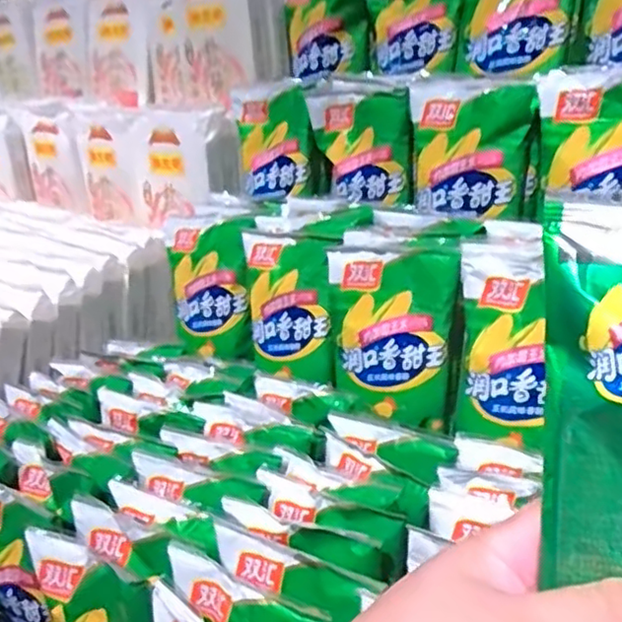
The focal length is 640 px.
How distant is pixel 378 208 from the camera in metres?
0.573

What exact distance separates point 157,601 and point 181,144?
0.486m

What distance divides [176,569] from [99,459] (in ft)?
0.429

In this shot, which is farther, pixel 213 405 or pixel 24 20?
pixel 24 20

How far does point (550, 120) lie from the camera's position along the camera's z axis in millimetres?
482

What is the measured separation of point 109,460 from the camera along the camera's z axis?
17.68 inches

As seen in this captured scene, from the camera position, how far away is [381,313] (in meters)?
0.504

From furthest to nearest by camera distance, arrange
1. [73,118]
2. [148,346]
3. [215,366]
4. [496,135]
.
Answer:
[73,118] → [148,346] → [215,366] → [496,135]

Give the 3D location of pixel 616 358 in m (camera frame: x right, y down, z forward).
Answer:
(0.090, 0.014, 0.185)

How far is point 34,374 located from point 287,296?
0.799 ft

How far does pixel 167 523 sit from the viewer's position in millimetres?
403

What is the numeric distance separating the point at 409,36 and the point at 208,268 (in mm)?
293

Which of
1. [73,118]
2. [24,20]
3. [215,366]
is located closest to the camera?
[215,366]

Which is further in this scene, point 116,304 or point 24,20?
point 24,20

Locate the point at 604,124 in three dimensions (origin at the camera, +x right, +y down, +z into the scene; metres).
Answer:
(0.212, -0.133, 0.465)

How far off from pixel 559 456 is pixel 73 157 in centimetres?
80.5

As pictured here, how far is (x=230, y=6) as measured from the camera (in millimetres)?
675

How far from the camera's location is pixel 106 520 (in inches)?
15.84

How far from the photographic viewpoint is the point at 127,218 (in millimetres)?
813

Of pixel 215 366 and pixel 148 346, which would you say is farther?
pixel 148 346

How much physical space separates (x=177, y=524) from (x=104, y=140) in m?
0.529

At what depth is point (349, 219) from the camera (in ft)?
1.869

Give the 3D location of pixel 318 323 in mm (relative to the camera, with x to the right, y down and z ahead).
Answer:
(7, 12, 549)
